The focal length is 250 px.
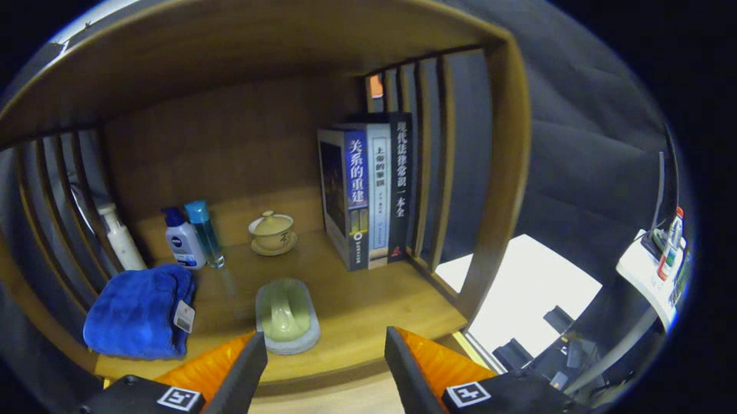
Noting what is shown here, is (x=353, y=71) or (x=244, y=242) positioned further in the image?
(x=244, y=242)

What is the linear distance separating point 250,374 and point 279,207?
45.5 centimetres

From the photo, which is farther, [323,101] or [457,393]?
[323,101]

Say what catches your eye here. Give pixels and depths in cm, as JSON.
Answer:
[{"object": "saucer", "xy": [276, 252], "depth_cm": 43.7}, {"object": "handle", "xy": [287, 315], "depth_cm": 24.7}, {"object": "wooden countertop", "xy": [366, 304], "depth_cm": 33.0}, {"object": "blue-capped lotion bottle", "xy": [183, 238], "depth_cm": 35.7}, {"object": "tag", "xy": [184, 316], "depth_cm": 24.4}, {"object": "white pump bottle", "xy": [122, 238], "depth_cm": 28.6}]

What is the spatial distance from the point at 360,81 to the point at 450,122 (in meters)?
0.289

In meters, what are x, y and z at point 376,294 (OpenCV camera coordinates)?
(0.016, 0.146, 0.351)

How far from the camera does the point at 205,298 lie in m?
0.314

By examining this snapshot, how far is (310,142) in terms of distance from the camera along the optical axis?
1.610 feet

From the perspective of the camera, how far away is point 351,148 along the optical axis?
0.331 m

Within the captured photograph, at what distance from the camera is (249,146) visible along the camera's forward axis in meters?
0.442

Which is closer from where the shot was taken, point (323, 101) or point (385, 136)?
point (385, 136)

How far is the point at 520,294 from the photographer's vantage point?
0.516 m

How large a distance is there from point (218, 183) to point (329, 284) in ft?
1.037

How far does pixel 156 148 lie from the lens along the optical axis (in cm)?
35.4

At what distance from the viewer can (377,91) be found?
1.475 feet

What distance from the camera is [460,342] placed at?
27.0 cm

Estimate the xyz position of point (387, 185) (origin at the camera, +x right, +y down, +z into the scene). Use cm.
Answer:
(2.8, -3.6, 36.6)

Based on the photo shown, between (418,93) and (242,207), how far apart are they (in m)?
0.409
